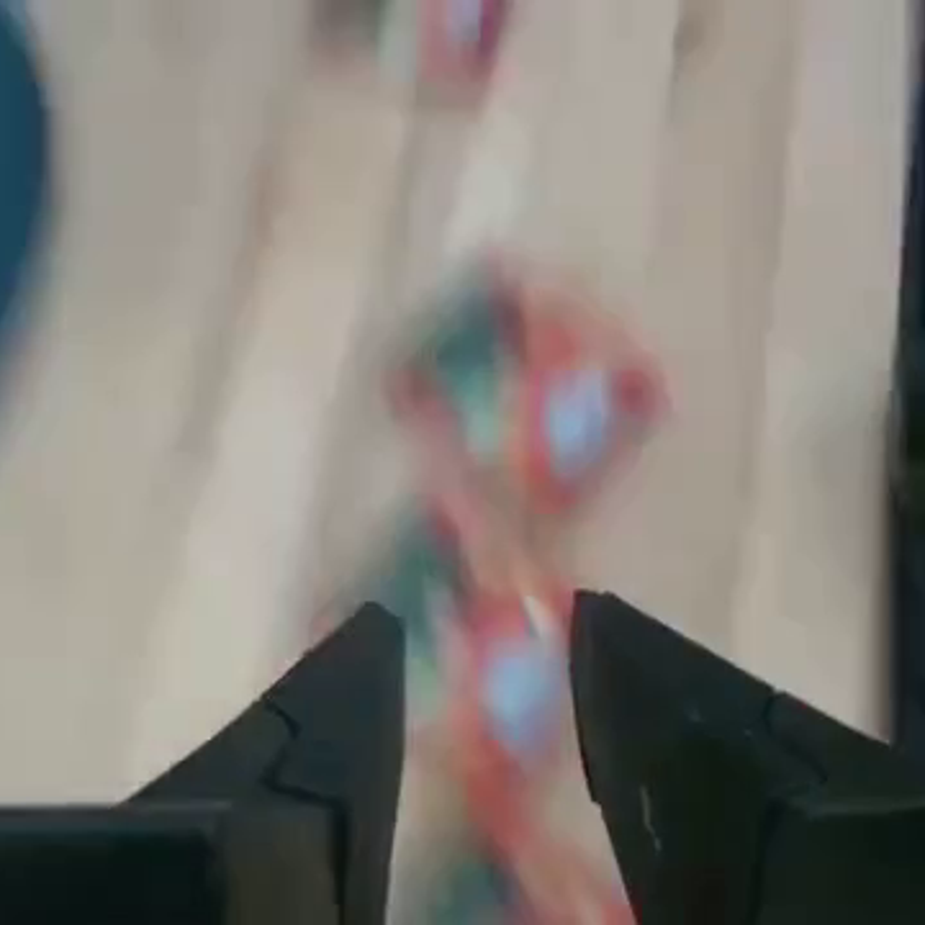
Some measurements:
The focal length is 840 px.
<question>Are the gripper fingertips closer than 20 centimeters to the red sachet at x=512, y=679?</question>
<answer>yes</answer>
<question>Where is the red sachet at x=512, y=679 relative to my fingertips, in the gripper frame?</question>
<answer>right: 2.2 centimeters, down: 8.6 centimeters and forward: 11.3 centimeters</answer>
